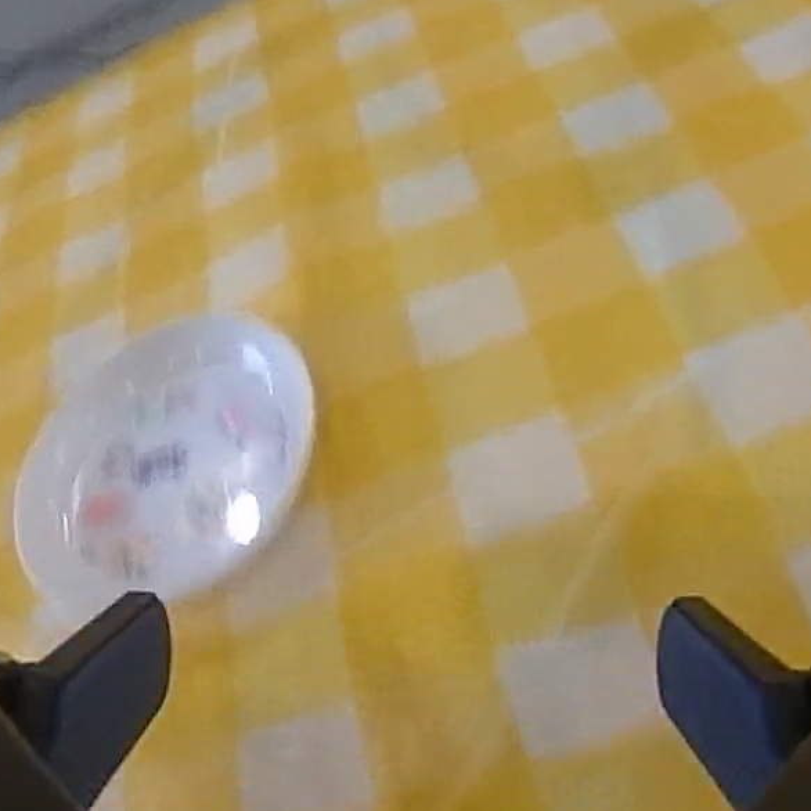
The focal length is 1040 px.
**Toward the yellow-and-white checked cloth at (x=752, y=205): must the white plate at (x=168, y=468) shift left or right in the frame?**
right

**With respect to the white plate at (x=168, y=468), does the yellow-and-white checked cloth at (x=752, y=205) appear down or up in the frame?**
up

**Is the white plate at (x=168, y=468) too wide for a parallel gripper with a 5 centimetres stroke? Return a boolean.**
True

